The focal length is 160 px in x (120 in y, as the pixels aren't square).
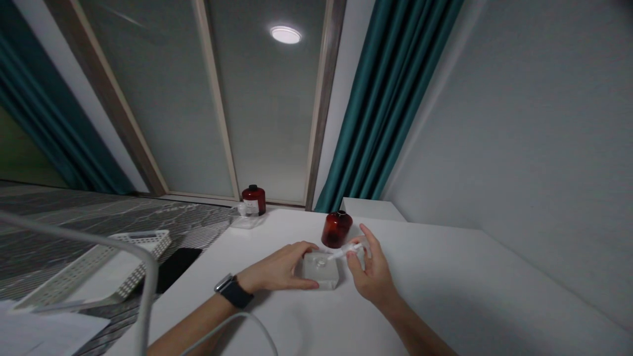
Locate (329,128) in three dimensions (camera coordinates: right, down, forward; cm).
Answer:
(9.6, -51.2, 114.9)

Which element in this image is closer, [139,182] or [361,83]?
[361,83]

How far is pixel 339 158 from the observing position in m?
1.179

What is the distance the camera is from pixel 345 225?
42.2cm

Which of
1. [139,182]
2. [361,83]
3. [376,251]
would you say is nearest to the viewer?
[376,251]

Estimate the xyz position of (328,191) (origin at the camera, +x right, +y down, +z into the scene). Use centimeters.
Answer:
(11.4, 12.7, 137.7)

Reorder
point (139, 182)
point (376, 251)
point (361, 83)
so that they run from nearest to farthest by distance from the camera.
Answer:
1. point (376, 251)
2. point (361, 83)
3. point (139, 182)

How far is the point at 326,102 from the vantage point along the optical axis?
1.056 m

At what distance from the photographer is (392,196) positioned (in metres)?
1.377

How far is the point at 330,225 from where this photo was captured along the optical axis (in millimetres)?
419

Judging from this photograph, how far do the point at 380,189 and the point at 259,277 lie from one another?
1233 mm

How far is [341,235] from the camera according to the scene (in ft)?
1.426

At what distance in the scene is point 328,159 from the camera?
4.082 feet

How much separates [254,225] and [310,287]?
31.0 cm

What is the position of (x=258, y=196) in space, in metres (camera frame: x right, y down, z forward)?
(-0.196, 0.075, 0.532)

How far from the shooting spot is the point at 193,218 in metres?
0.791

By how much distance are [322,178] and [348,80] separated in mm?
905

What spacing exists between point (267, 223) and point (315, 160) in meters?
0.916

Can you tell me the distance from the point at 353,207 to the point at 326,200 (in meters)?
0.307

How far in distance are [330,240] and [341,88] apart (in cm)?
116.0

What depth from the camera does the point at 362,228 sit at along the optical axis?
0.883 feet
